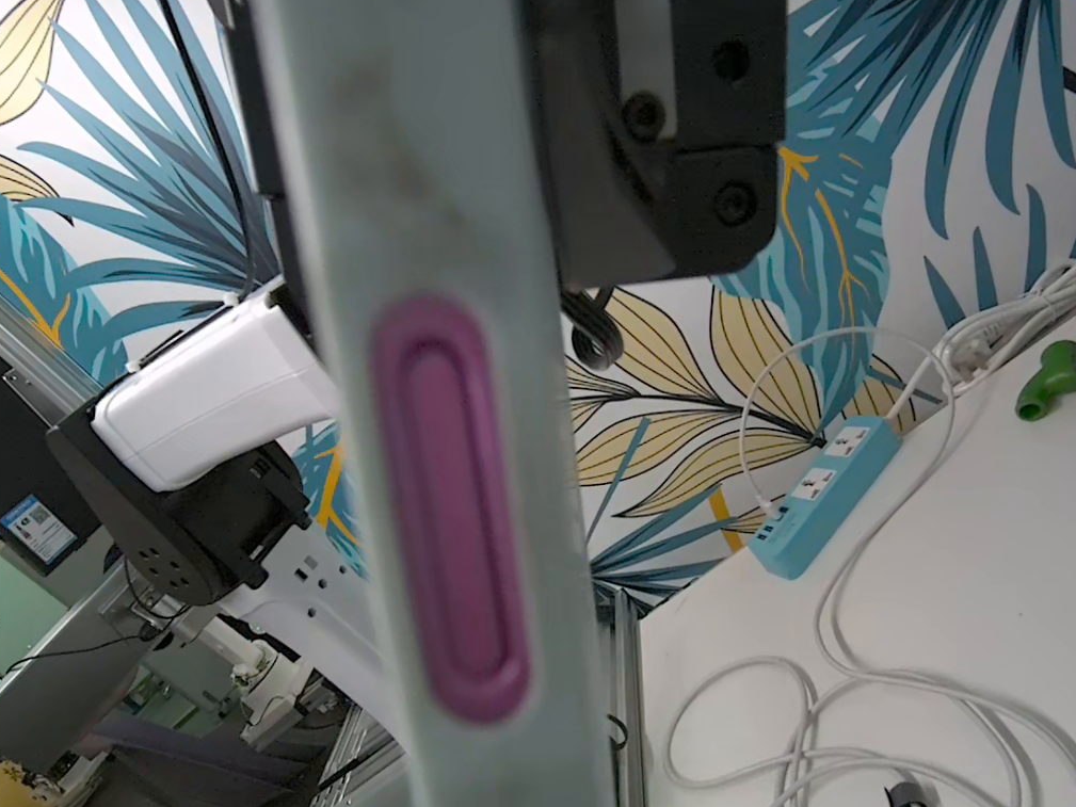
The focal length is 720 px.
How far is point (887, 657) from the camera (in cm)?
50.5
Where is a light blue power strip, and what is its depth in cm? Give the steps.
Position in the image: (805, 517)
Edges: (766, 569), (882, 418)
Size in pixels = sqrt((882 - 766)^2 + (569 - 418)^2) = 190 px
True size ≈ 16.4 cm
Distance = focal length * true size / size in pixels = 720 * 16.4 / 190 = 62.1 cm
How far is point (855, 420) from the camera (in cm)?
67.9
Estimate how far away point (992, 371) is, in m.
0.630
